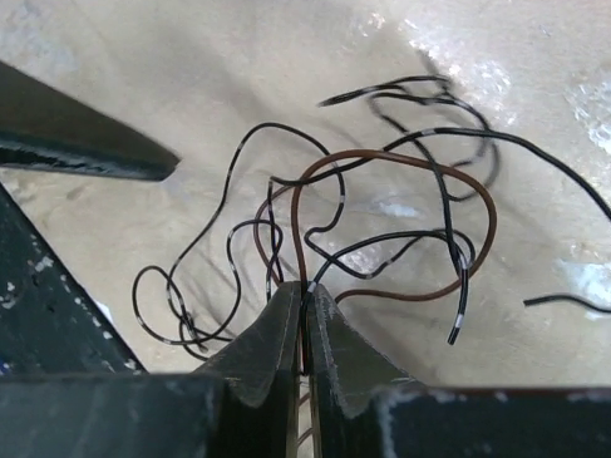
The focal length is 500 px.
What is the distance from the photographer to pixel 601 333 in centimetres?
14.0

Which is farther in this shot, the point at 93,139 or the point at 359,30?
the point at 359,30

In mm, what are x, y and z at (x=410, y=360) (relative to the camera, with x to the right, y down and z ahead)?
(35, 44, 163)

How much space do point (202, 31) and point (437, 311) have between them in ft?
0.482

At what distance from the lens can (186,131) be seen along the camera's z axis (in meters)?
0.208

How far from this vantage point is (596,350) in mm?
140

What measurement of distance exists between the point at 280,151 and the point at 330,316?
93mm

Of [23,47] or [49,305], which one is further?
[23,47]

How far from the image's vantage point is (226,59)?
201 millimetres

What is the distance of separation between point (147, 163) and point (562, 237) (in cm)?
11.9

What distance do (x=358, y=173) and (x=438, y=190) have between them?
0.029 m

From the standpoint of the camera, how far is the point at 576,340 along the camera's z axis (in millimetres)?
143

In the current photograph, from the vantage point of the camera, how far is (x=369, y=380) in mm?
77

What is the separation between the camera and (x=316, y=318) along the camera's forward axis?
4.52 inches

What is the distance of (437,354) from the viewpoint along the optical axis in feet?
0.523

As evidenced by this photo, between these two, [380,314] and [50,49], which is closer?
[380,314]

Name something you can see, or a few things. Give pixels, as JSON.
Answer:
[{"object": "brown cable", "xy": [398, 157]}]

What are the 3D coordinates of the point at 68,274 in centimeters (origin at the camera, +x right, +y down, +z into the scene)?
(-11.3, 2.2, 23.5)
